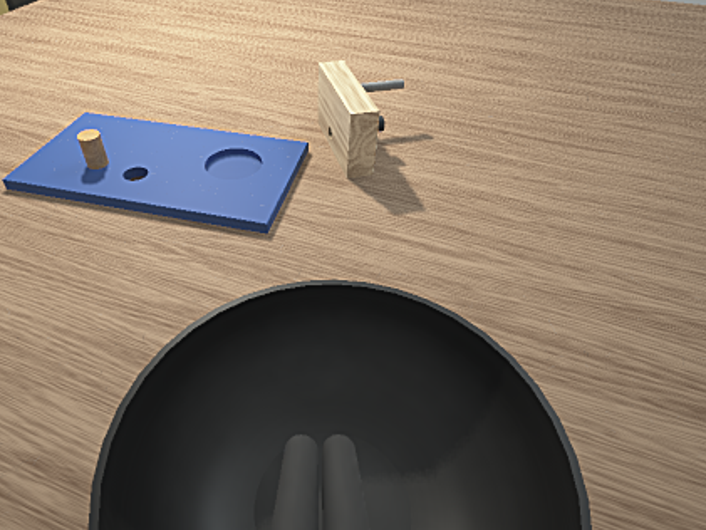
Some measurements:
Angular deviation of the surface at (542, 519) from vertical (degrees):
23°
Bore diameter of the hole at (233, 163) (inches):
1.8 inches
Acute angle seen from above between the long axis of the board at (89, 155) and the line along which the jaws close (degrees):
14°
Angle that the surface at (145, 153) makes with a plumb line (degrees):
90°
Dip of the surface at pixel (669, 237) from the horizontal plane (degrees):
0°
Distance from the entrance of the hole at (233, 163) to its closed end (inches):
0.2 inches
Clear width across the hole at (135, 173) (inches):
0.7 inches
